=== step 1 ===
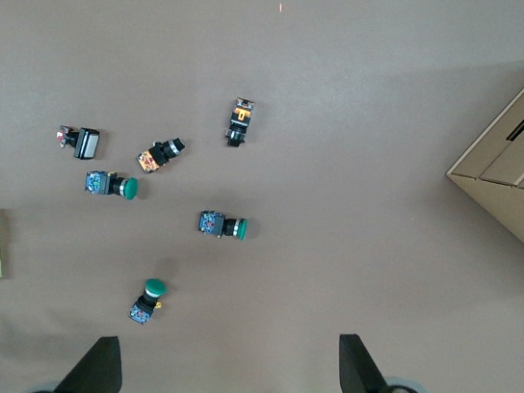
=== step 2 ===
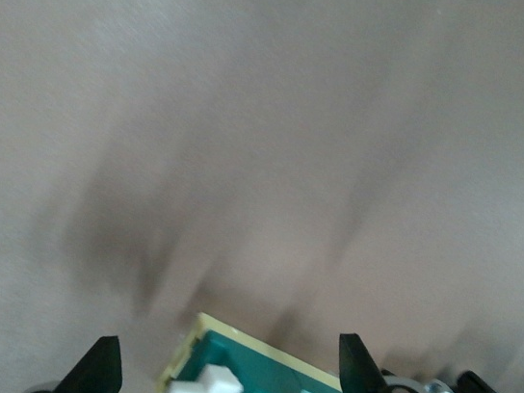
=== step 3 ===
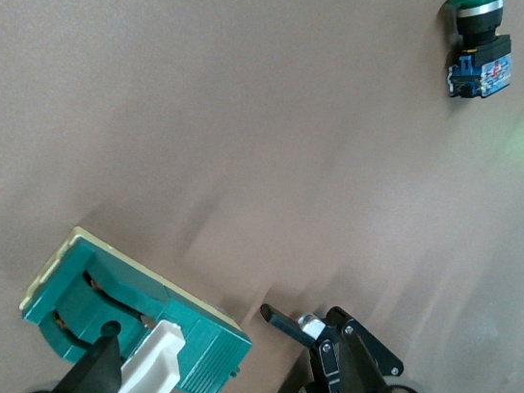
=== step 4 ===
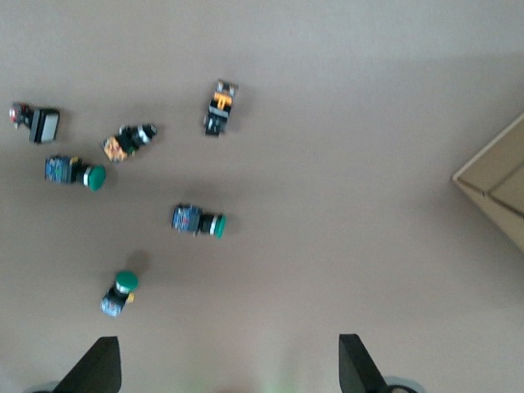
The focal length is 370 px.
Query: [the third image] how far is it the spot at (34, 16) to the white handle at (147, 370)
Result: Roughly 16.3 cm.
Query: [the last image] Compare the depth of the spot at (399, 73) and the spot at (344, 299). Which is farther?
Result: The spot at (344, 299) lies farther out.
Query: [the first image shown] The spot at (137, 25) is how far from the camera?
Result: About 59.8 cm.
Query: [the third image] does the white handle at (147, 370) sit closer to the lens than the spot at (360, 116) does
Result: yes
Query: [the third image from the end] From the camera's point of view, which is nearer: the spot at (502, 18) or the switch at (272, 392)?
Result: The switch at (272, 392) is in front.
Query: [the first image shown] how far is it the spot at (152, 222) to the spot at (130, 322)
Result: Best guess: 19.8 cm.
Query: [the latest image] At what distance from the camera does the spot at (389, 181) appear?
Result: It's about 56.9 cm away.
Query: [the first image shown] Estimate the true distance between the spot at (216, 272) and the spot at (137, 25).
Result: About 43.5 cm, straight-line.
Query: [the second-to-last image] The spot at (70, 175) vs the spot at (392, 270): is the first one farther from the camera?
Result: no
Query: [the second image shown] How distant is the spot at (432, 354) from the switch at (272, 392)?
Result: Close to 14.3 cm.
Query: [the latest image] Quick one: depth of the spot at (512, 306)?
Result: The camera is 63.8 cm from the spot at (512, 306).
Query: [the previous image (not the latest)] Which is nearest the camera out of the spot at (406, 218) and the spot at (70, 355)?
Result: The spot at (70, 355) is nearer the lens.
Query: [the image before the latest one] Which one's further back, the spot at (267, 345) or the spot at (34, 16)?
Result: It's the spot at (267, 345).
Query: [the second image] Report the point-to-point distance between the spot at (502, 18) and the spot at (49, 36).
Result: 22.5 cm
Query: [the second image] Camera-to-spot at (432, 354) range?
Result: About 24.3 cm from the camera.
